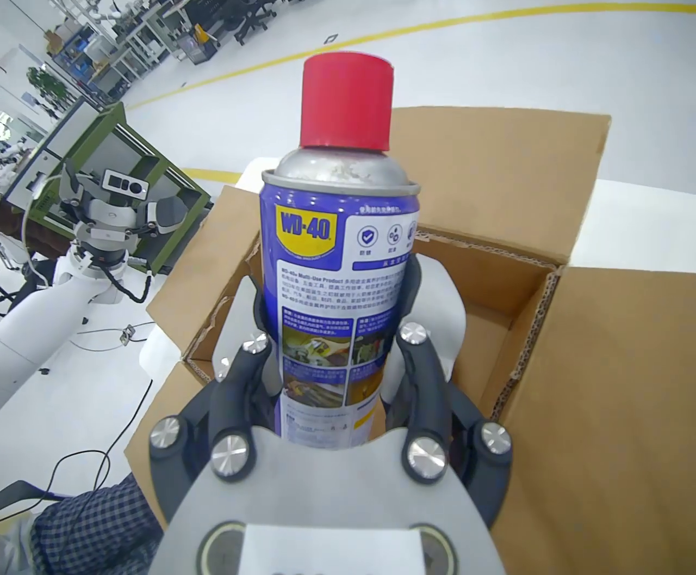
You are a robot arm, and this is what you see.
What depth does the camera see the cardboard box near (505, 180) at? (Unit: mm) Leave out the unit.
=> 202
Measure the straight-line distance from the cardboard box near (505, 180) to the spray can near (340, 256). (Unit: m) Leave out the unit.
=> 0.192
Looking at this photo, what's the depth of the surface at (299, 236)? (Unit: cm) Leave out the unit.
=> 8.2
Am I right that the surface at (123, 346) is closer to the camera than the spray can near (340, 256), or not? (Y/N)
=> N
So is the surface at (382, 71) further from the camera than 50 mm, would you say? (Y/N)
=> Y
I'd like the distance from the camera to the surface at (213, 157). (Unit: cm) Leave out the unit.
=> 203.5
